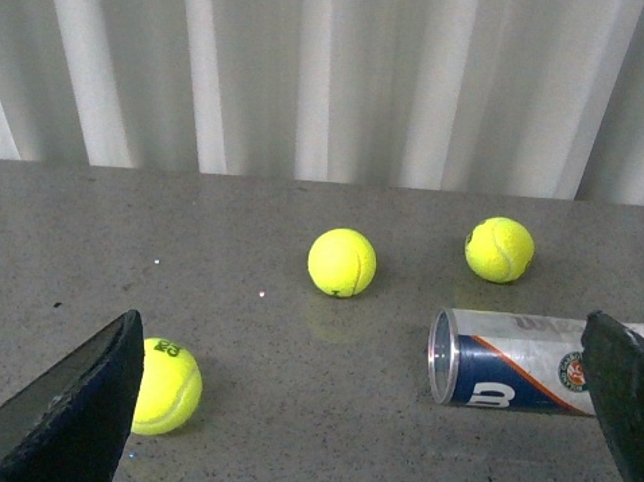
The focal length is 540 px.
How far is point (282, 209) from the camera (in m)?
0.679
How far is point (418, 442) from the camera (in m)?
0.398
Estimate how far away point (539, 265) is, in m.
0.607
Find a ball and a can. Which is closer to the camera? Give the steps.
Ball: at (341, 260), depth ≈ 50.6 cm
Can: at (496, 361), depth ≈ 39.0 cm
Comparison: 39.0 < 50.6
Closer to the camera: can
